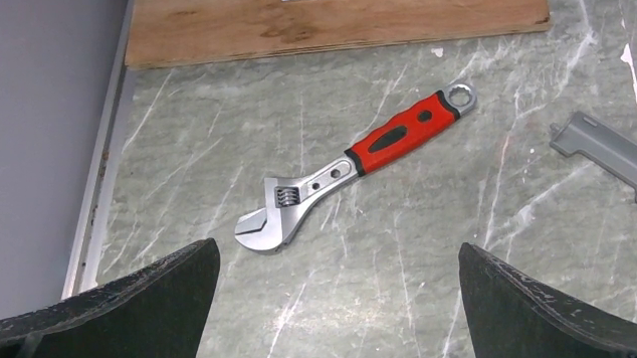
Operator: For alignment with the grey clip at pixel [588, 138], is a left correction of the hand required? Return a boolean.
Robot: False
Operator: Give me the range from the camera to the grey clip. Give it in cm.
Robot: 38.0
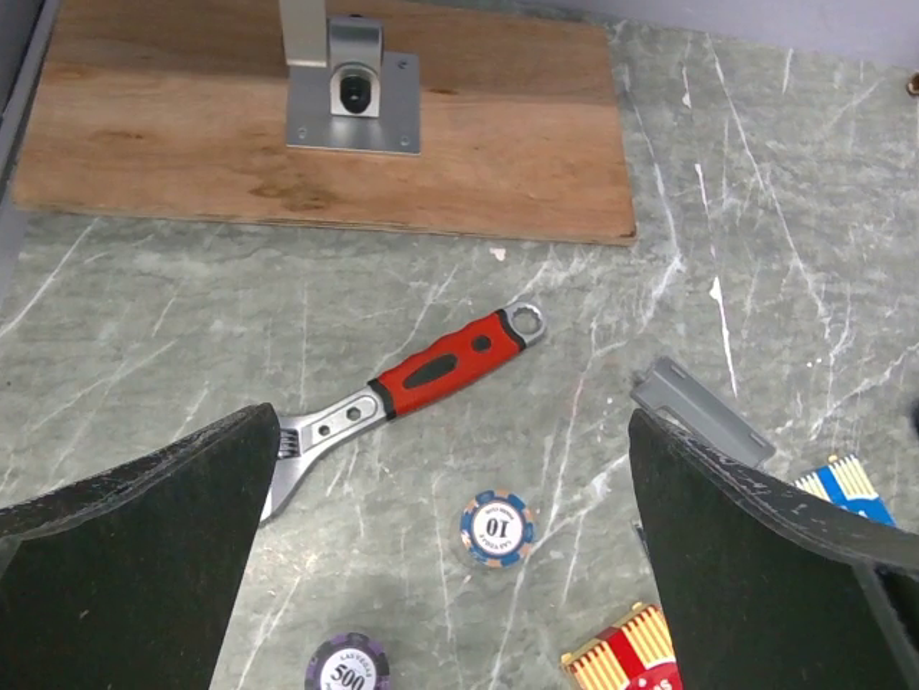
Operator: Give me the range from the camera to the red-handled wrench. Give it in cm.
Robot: 42.2
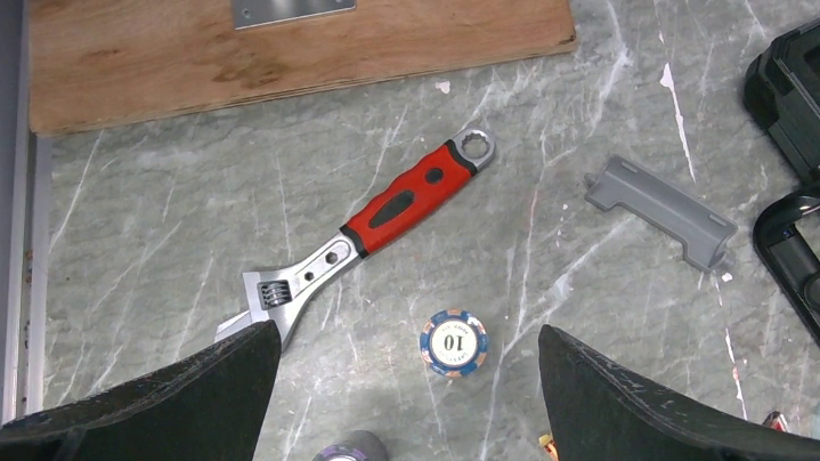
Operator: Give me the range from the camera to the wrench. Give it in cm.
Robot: 35.9
